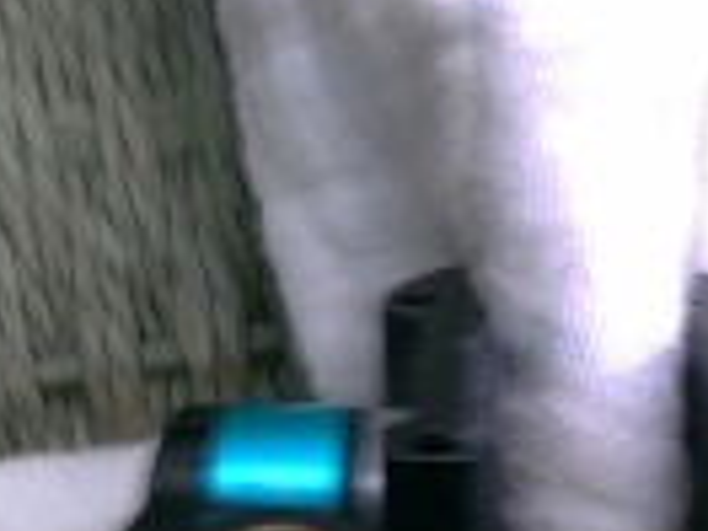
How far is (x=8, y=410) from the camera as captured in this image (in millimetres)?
122

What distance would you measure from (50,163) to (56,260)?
0.010 metres

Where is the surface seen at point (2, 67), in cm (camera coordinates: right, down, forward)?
(-3.6, -2.1, 12.6)

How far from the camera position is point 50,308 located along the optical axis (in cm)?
12.5

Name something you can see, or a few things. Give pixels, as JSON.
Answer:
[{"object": "white cloth", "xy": [581, 13]}]

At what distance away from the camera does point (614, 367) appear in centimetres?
8.7

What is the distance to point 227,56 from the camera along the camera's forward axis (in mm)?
123

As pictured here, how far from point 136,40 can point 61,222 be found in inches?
0.82

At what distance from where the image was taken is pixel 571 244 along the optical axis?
88 mm

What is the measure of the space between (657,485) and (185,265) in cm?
5.9

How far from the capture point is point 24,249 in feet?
0.407

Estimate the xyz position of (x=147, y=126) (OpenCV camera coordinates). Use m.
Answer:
(-0.021, -0.015, 0.126)

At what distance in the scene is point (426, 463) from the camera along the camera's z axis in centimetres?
7.6

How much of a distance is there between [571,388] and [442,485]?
16mm

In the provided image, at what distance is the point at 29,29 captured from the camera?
0.415 feet
